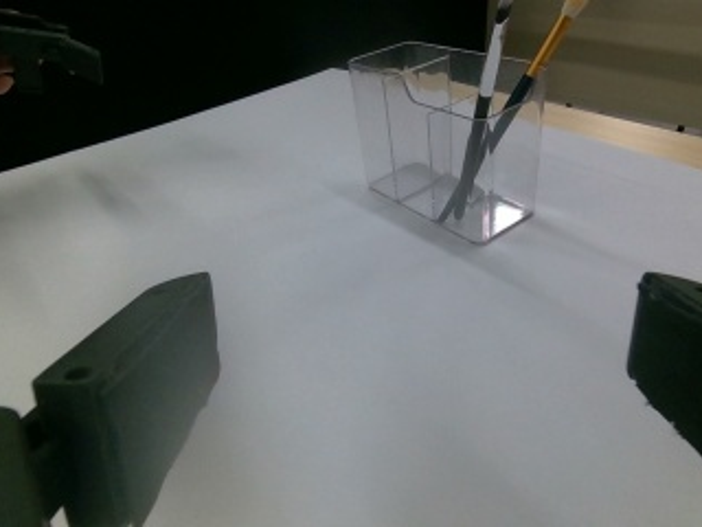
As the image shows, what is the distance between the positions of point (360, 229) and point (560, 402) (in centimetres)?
18.4

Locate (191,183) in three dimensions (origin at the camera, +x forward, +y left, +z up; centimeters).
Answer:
(45.2, 14.7, 7.4)

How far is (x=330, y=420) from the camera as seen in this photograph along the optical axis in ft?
0.713

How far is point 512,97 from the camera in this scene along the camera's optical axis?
0.277 metres

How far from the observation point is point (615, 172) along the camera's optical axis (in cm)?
35.0

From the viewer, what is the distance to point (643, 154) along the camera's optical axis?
1.193 ft

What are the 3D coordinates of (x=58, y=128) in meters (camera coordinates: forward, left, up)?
(0.862, 0.510, 0.236)

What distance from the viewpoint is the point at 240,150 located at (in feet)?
1.644

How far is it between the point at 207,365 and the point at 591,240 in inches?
10.67

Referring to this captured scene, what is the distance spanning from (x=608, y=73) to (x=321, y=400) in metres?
1.530

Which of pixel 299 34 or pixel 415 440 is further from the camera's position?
pixel 299 34

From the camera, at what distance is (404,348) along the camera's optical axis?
24.4cm

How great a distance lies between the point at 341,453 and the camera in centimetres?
20.3

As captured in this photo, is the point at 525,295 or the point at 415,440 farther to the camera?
the point at 525,295

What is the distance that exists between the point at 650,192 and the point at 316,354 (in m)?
0.258

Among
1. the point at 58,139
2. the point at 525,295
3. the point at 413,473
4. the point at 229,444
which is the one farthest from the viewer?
the point at 58,139

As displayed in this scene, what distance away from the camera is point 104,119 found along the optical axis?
2.940ft

